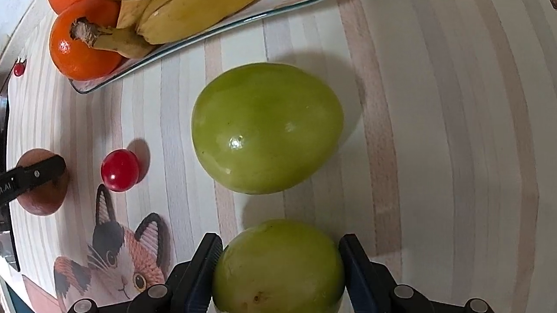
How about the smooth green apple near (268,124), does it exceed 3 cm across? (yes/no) Yes.
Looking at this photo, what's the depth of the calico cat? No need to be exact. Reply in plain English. 18 cm, roughly.
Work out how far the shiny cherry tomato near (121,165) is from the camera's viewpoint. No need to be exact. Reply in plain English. I'd say 15 cm.
